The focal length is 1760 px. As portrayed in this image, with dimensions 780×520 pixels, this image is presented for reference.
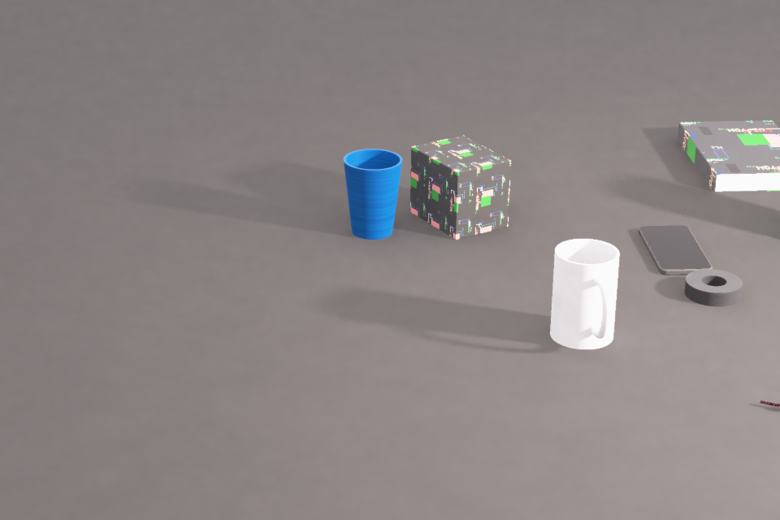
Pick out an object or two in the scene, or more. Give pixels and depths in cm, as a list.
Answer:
- box [460, 187]: 235.9 cm
- mug [584, 293]: 206.8 cm

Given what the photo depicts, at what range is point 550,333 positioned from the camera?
83.94 inches

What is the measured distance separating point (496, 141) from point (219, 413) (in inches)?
36.78

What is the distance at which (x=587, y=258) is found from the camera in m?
2.13

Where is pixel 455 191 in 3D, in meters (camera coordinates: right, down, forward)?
(0.088, -0.092, 2.363)

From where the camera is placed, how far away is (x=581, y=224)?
2443mm

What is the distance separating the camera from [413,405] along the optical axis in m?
1.97

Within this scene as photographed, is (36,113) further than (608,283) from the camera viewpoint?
Yes

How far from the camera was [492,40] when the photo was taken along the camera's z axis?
10.547 ft

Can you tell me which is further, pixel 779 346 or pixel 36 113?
pixel 36 113

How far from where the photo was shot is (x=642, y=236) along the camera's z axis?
7.851 ft

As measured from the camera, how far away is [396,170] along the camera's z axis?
235.0 cm

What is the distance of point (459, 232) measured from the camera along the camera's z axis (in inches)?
93.98

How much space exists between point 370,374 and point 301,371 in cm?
8.1

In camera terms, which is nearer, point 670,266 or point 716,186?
point 670,266

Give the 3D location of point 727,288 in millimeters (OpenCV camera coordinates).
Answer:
(425, 36, 2214)

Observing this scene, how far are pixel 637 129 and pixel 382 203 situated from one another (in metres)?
0.61

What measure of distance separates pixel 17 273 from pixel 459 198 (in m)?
0.59
